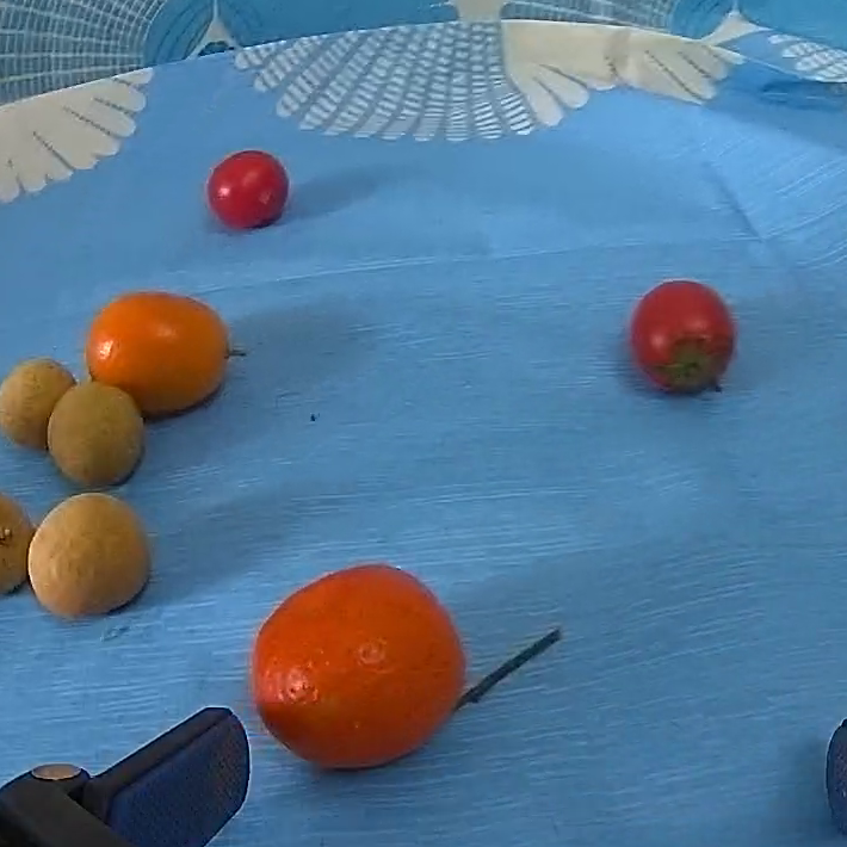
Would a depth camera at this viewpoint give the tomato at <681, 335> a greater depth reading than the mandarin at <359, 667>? yes
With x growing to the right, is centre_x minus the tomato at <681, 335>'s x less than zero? yes
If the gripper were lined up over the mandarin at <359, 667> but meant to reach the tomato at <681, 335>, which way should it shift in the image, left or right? right
